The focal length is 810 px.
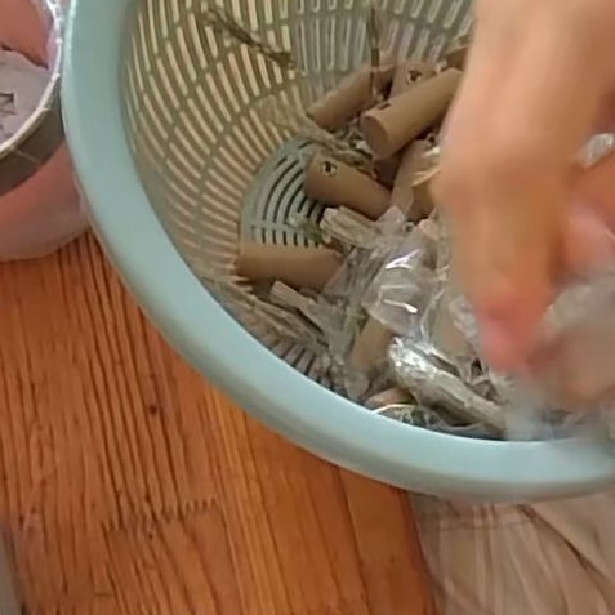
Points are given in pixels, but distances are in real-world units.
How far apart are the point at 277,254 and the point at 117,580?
164mm

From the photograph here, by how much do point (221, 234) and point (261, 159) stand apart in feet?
0.166

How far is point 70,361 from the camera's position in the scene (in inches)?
15.11

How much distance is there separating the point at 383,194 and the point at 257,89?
79mm

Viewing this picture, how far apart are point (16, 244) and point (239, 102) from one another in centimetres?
12.6

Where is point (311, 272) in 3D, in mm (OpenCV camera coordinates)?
(1, -14, 368)

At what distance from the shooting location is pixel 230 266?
37.3 cm

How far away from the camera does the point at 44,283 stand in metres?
0.395

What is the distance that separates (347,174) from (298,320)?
80mm

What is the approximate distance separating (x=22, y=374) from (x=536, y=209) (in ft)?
0.953

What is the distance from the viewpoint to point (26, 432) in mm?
371

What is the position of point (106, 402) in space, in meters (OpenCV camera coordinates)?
(-0.095, 0.046, 0.377)

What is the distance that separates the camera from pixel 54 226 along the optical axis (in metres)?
0.385

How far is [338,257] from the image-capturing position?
37.0cm

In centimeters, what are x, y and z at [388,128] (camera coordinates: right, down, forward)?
(3.5, -7.7, 36.5)

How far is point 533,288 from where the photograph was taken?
6.23 inches

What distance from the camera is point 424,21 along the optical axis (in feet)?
1.379

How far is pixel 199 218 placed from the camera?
0.370 m
